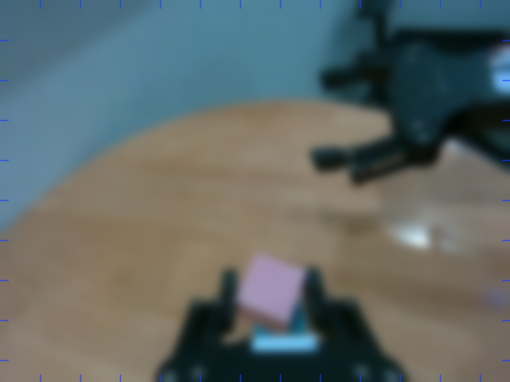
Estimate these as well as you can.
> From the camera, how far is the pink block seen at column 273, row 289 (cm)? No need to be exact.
16 centimetres
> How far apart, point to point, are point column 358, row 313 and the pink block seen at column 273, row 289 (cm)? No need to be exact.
5 centimetres
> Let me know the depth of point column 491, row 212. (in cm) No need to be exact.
26 centimetres
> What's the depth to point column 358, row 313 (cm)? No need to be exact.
14 centimetres
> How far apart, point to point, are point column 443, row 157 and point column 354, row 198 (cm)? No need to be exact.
10 centimetres
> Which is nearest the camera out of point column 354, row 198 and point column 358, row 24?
point column 354, row 198
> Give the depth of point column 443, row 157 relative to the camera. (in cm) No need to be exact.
31 centimetres
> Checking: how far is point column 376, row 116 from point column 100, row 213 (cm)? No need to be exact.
34 centimetres
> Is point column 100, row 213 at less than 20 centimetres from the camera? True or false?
false
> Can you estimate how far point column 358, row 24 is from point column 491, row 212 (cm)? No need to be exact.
113 centimetres
